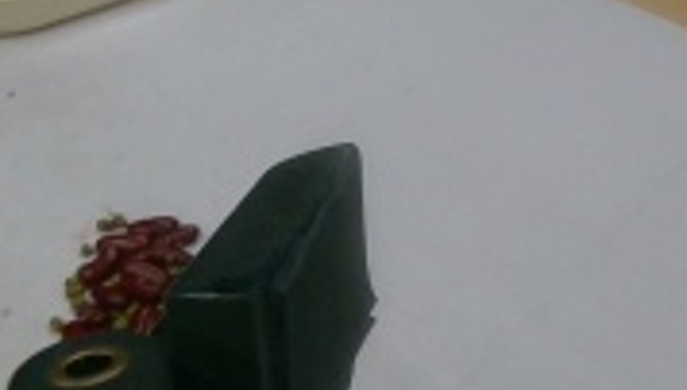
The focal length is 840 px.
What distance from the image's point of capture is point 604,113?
1.202 ft

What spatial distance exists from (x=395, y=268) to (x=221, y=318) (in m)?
0.23

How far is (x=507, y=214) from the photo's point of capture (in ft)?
1.04

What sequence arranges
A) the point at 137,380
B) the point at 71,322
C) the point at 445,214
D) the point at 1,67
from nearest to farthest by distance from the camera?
the point at 137,380, the point at 71,322, the point at 445,214, the point at 1,67

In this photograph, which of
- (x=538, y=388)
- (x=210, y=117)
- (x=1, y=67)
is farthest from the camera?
(x=1, y=67)

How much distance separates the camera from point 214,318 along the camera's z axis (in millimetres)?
73

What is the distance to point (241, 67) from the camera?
391 millimetres

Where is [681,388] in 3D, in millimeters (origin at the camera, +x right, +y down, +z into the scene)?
(107, 62, 254)

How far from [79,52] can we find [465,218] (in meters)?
0.19

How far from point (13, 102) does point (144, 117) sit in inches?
2.03

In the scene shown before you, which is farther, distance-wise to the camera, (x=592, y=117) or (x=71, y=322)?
(x=592, y=117)

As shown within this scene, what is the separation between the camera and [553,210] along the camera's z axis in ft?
1.04

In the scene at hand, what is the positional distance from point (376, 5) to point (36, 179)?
7.33 inches

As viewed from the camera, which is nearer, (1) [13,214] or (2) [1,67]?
(1) [13,214]

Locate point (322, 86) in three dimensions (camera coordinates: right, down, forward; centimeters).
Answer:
(-0.8, -4.8, 37.9)

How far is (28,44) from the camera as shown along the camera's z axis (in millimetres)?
402

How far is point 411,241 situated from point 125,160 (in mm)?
114

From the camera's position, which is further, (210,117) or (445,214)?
(210,117)

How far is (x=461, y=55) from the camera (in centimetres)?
40.2

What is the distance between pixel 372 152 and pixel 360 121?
0.02 meters

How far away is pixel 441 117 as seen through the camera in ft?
1.19

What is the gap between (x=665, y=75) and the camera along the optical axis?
391mm

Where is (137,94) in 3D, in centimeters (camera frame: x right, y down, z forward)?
(-8.3, -4.2, 37.4)
